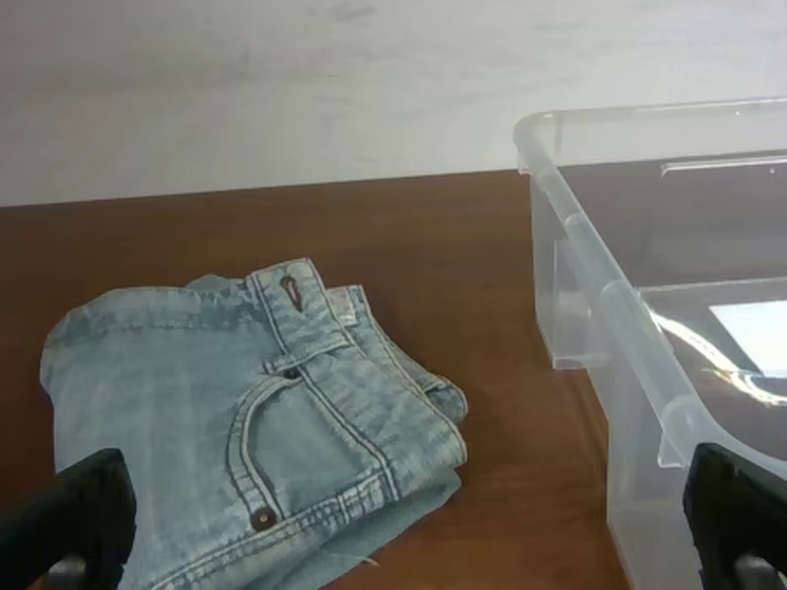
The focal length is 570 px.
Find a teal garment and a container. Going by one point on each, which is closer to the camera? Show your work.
Teal garment: pixel (240, 379), depth ≈ 31.6 cm
Container: pixel (752, 223), depth ≈ 38.0 cm
Depths: 31.6 < 38.0
Closer to the camera: teal garment
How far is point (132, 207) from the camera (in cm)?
60.2
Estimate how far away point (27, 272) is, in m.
0.503
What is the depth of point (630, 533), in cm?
23.1
